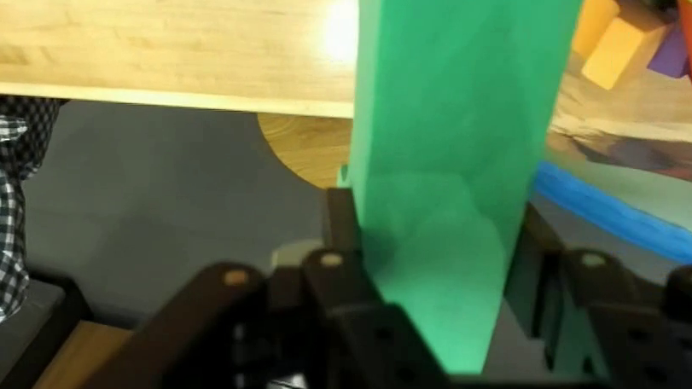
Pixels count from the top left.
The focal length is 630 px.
Measured from the camera, the point at (688, 212) is 25.7 centimetres away.
The real-world distance between the point at (510, 69) and the point at (25, 284) is approximately 78.4 centimetres.
The distance from the camera to the point at (514, 209) is 13.9 centimetres.
Depth comparison of the point at (201, 155) and the point at (25, 284): the farther is the point at (201, 155).
